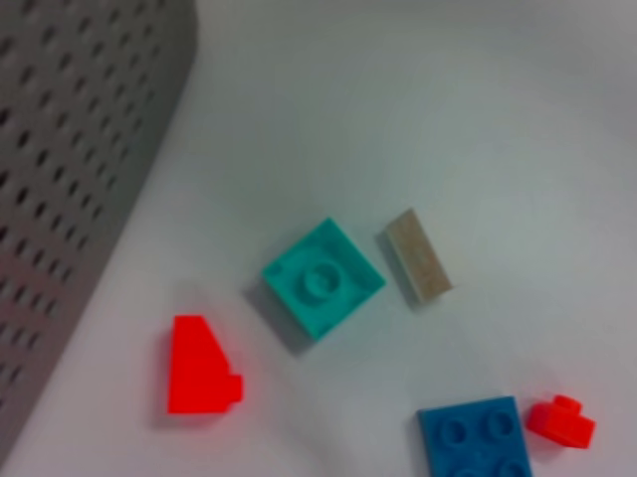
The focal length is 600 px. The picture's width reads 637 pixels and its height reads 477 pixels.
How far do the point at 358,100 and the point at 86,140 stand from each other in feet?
0.367

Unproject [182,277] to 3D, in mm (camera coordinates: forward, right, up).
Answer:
(217, -46, -13)

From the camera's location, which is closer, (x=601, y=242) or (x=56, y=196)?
(x=56, y=196)

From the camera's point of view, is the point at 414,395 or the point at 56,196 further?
the point at 414,395

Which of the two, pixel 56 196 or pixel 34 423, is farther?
pixel 34 423

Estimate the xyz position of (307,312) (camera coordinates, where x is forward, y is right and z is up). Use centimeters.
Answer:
(20.9, -0.2, -2.4)

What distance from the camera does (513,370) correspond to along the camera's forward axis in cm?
21.5

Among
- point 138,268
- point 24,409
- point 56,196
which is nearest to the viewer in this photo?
point 56,196

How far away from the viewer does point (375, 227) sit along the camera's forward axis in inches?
8.86

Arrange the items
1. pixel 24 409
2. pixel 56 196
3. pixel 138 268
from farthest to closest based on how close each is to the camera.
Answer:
pixel 138 268 > pixel 24 409 > pixel 56 196

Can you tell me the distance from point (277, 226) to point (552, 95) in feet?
0.395

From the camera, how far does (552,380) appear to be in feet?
0.703

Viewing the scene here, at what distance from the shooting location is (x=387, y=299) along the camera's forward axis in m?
0.219

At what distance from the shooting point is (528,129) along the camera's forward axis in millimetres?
236

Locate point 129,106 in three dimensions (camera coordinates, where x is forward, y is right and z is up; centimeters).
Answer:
(18.1, -5.4, 4.0)

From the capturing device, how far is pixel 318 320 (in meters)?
0.208

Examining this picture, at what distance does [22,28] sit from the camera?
12.0 cm

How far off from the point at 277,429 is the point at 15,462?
0.086 metres

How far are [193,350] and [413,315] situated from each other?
0.078m

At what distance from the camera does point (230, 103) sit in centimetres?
23.4

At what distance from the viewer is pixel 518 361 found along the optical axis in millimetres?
215

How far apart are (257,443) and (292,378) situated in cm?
2.4

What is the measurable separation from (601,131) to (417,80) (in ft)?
0.242
